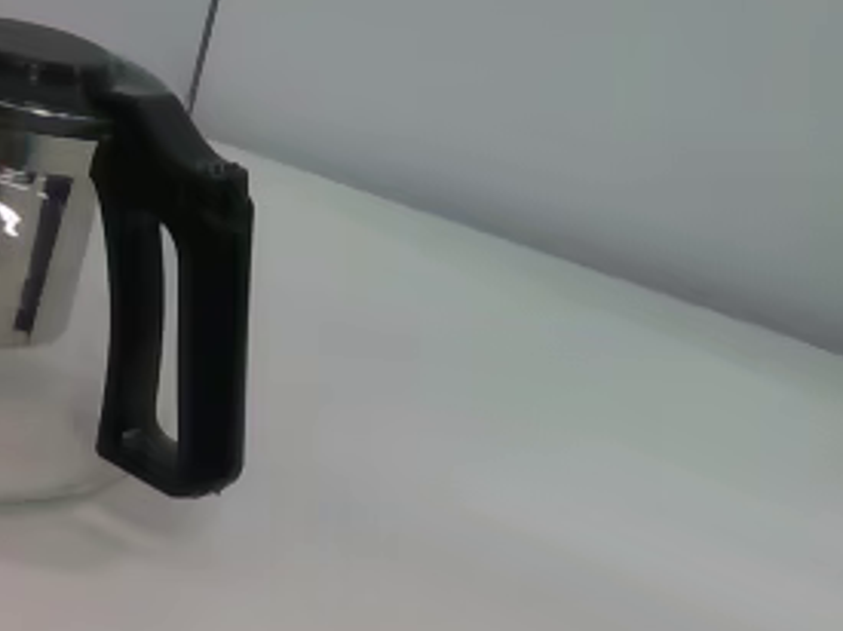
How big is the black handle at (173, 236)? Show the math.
Physical size ≈ 10.8 cm
Edges: (170, 92), (179, 493)
Size in pixels = sqrt((179 - 170)^2 + (493 - 92)^2) = 401 px
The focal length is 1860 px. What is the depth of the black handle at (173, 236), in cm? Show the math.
Depth = focal length * physical size / size in pixels = 1860 * 10.8 / 401 = 50.1 cm
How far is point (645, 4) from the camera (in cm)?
89.5
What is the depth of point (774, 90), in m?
0.890
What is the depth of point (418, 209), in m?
0.929
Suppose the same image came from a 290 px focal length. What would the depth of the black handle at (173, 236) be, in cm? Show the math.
Depth = focal length * physical size / size in pixels = 290 * 10.8 / 401 = 7.8 cm
